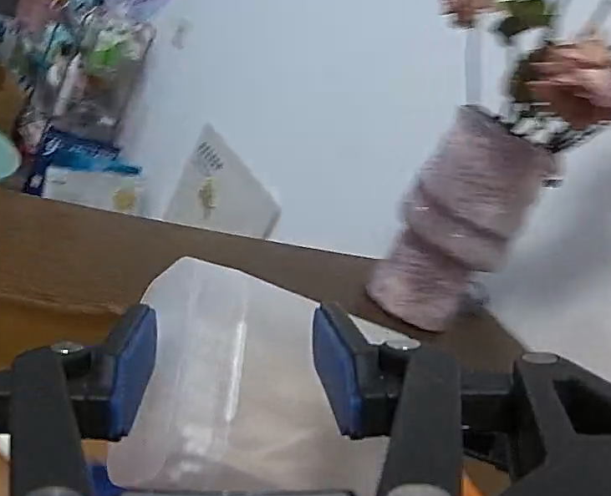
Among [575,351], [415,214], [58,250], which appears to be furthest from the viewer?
[575,351]

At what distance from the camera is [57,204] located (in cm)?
54.8

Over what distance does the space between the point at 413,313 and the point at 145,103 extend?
1.47 meters

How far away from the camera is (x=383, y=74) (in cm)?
112.8

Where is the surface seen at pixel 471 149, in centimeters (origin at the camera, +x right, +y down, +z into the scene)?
(17.1, -9.8, 62.0)

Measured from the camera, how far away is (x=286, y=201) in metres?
1.29

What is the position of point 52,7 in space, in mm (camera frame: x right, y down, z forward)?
(-948, -896, 2088)

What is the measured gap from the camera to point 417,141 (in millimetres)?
1043

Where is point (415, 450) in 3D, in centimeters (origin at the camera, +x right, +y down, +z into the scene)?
(1.4, 2.6, 7.7)

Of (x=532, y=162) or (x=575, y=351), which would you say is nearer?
(x=532, y=162)

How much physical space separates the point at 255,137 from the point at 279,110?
0.09 meters

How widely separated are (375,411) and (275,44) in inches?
54.70

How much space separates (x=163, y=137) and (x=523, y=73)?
136.1cm

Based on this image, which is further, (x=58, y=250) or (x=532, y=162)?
(x=532, y=162)

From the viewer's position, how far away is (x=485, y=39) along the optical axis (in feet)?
3.05

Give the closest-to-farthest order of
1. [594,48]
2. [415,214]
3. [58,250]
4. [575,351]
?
[594,48] < [58,250] < [415,214] < [575,351]

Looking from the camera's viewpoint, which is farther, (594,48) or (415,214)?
(415,214)

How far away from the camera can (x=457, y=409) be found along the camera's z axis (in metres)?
0.09

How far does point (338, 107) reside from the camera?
1208 millimetres

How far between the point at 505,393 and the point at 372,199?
101.5 centimetres

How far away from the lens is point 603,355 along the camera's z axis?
28.26 inches

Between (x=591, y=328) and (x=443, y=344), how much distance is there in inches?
8.41

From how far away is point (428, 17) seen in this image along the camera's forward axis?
1.05 meters
